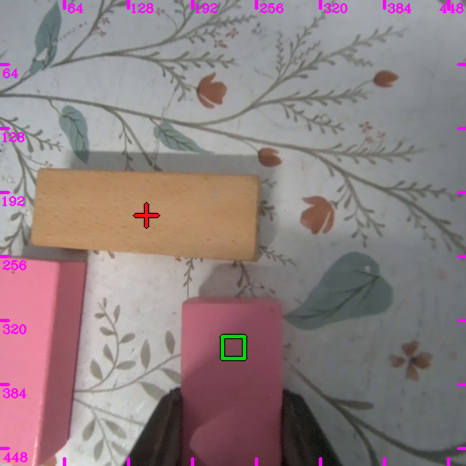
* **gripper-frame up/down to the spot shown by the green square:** up by 0.026 metres
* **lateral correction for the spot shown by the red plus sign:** left
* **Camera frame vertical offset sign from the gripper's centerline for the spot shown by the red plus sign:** up
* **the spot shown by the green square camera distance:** 0.082 metres
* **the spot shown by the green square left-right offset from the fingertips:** left by 0.001 metres
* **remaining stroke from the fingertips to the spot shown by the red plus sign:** 0.026 metres
